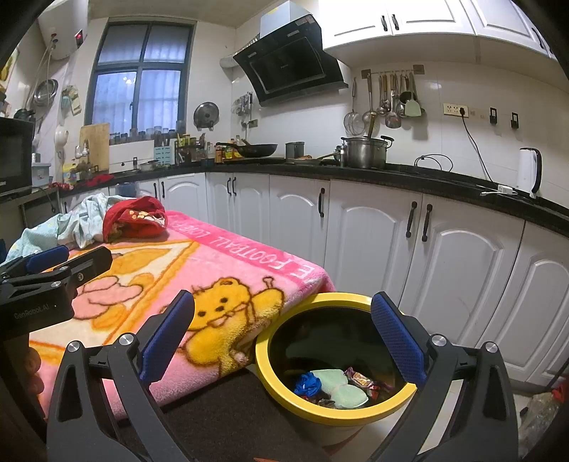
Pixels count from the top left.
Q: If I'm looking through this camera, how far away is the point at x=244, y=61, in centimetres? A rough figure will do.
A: About 143 cm.
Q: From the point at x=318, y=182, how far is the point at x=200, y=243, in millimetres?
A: About 585 mm.
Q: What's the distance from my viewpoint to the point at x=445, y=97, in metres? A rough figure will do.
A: About 0.77 m.
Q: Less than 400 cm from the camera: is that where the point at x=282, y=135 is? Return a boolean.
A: True
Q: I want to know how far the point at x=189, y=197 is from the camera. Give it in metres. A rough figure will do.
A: About 1.66 m.
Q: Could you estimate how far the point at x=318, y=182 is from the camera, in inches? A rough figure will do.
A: About 36 in.
